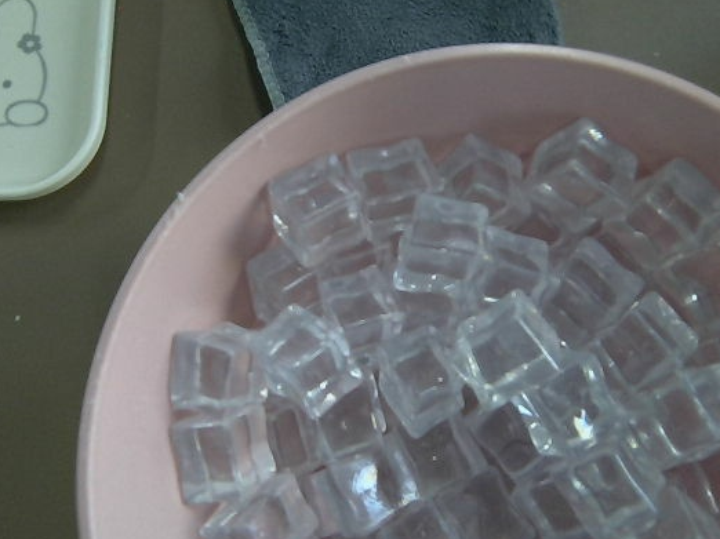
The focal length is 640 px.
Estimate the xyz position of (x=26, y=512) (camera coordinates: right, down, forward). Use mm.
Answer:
(-126, 92, 240)

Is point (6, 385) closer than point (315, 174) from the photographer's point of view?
No

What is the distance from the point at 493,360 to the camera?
0.606 ft

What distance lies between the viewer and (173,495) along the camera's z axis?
0.566ft

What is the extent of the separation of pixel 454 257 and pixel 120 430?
103 mm

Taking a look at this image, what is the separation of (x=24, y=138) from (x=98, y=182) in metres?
0.039

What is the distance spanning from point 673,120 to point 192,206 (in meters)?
0.130

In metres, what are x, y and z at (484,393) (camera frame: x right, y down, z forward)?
(0.036, 0.036, 0.183)

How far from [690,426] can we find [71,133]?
0.843 feet

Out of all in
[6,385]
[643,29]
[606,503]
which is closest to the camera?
[606,503]

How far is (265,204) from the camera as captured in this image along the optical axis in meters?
0.184

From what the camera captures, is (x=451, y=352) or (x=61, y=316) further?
(x=61, y=316)

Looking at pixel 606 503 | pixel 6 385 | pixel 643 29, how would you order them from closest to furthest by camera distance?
1. pixel 606 503
2. pixel 6 385
3. pixel 643 29

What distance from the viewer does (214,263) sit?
17.9 centimetres

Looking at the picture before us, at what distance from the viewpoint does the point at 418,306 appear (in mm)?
193

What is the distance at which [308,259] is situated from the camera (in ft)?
0.619

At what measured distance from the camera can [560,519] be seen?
0.178 m

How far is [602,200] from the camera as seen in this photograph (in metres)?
0.192

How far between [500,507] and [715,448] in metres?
0.061

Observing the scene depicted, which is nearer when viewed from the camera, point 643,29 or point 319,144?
point 319,144

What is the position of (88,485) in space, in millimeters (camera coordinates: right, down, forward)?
(-61, 49, 142)

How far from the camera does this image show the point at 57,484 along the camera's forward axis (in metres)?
0.242

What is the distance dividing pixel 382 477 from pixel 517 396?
0.152 ft
